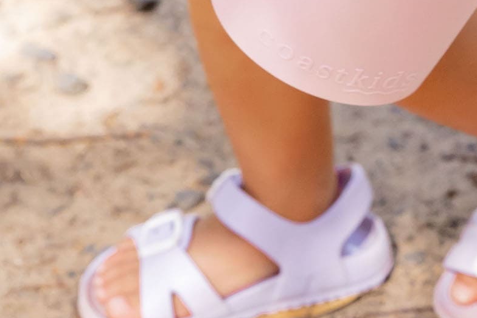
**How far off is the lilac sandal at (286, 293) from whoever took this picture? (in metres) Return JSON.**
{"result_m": 1.023}

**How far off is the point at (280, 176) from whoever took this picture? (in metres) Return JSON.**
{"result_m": 1.006}

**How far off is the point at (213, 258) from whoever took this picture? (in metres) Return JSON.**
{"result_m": 1.020}

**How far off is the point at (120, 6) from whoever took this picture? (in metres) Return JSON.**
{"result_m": 1.183}

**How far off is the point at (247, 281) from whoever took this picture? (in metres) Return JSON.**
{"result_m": 1.018}

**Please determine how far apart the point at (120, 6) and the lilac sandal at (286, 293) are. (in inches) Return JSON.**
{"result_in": 8.7}

